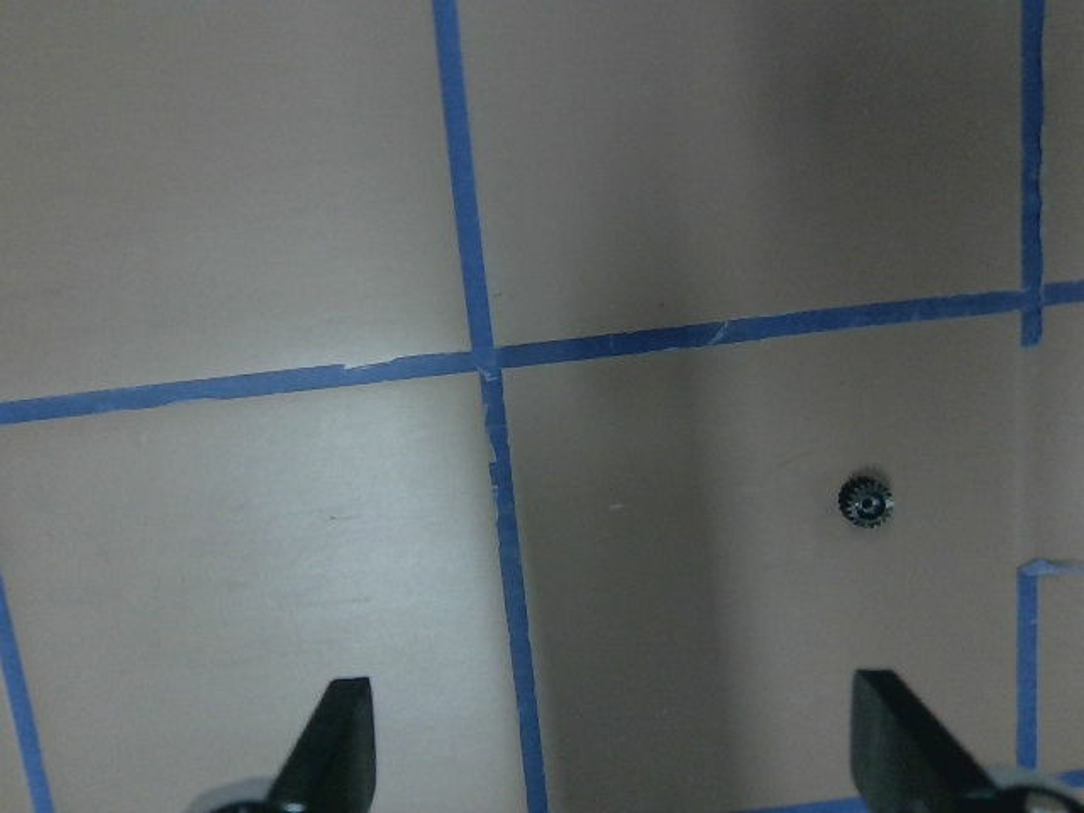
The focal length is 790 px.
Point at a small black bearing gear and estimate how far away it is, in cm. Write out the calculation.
Location: (868, 503)
Opposite edges: (839, 502), (893, 502)
Size in pixels = 893 - 839 = 54 px
Real size ≈ 2.5 cm
Depth = focal length · real size / size in pixels = 790 · 2.5 / 54 = 36.6 cm
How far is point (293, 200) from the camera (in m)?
0.338
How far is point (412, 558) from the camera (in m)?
0.366
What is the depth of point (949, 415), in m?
0.356
